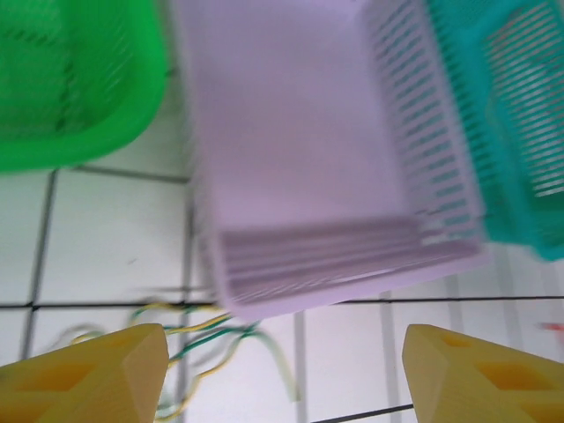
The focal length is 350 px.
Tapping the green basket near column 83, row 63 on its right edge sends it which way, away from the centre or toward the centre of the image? away from the centre
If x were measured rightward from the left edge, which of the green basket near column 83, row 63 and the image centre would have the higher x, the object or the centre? the centre
